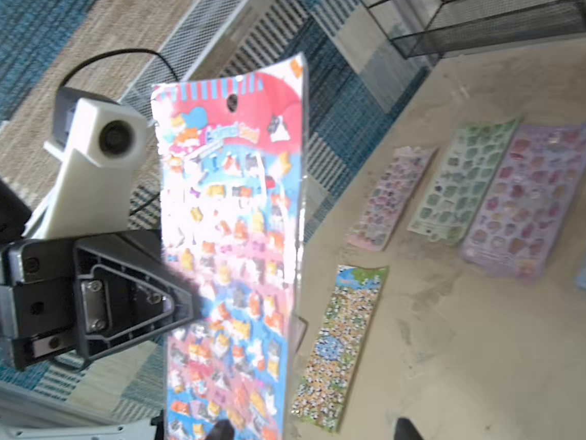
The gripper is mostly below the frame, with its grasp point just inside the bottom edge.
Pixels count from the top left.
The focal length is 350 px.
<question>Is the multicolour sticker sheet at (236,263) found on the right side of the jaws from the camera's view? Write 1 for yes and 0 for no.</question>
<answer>0</answer>
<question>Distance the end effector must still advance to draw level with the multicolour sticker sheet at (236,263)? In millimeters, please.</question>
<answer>71 millimeters.</answer>
